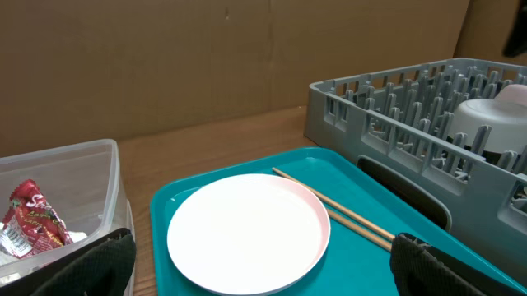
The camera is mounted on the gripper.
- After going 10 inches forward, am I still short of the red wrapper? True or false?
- false
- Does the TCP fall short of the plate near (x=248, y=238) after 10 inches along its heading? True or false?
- false
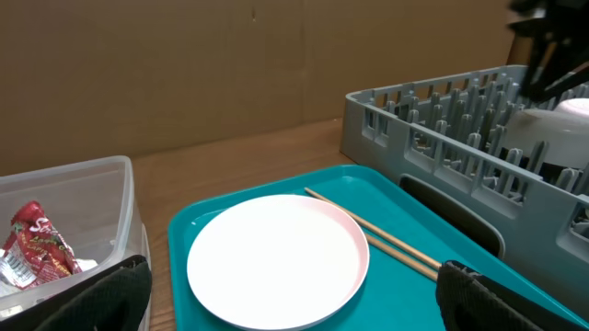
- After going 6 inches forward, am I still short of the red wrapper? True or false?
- false
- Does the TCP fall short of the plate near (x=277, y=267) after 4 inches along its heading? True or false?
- true
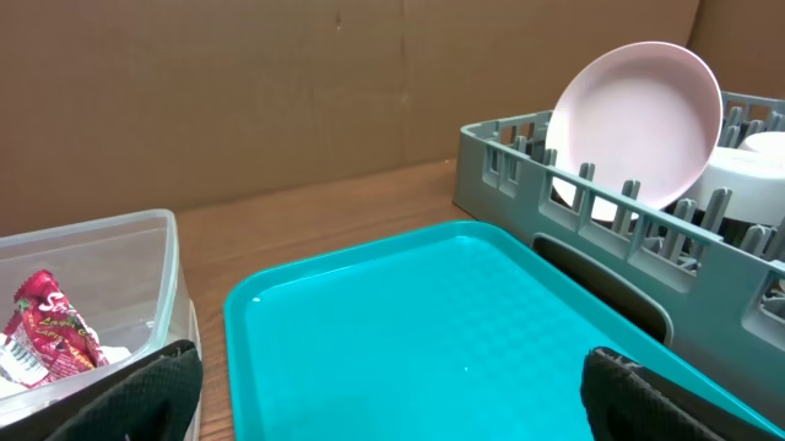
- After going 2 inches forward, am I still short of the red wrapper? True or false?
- true
